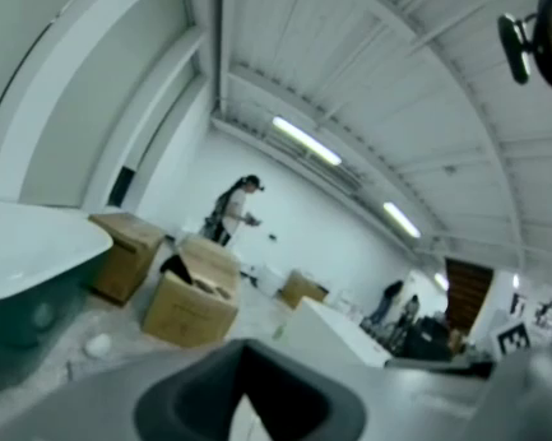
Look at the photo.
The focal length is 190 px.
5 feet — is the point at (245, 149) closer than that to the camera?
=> No.
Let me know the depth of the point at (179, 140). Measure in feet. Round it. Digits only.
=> 8
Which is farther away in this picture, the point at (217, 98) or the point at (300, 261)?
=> point at (300, 261)
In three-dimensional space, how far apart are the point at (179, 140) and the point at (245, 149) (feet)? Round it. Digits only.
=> 5
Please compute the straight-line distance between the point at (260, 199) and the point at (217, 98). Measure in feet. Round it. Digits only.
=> 7
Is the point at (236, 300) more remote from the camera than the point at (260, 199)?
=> No.
